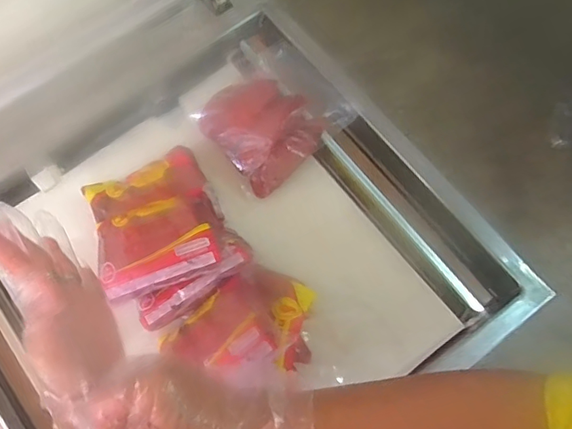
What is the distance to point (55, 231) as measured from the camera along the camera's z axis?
1.392 feet

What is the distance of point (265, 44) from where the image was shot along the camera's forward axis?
0.658m

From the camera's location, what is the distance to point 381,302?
59.0 cm

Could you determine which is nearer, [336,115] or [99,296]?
[99,296]

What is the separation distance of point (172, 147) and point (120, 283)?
19.0 centimetres

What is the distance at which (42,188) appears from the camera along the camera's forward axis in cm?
58.0

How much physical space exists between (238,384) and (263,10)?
1.512 ft

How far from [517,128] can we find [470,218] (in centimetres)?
118.9

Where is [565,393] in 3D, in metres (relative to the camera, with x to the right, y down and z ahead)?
(0.158, 0.104, 0.311)

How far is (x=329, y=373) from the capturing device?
50.3 cm

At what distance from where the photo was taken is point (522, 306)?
0.578m

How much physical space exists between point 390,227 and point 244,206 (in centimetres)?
17.7

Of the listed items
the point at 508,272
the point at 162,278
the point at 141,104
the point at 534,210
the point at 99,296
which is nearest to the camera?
the point at 99,296

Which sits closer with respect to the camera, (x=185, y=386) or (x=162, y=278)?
(x=185, y=386)

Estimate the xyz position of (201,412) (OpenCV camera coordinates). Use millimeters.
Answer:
(-52, 120, 295)

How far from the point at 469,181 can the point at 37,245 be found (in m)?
1.526

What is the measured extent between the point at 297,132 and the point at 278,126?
24mm

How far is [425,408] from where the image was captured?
1.012ft

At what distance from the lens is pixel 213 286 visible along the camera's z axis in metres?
0.498

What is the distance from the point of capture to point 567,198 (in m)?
1.578

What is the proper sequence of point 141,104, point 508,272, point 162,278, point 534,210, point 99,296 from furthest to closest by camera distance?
point 534,210 → point 141,104 → point 508,272 → point 162,278 → point 99,296

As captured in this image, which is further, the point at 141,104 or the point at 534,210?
the point at 534,210

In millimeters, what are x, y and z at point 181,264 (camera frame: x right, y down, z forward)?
(-103, 49, 482)
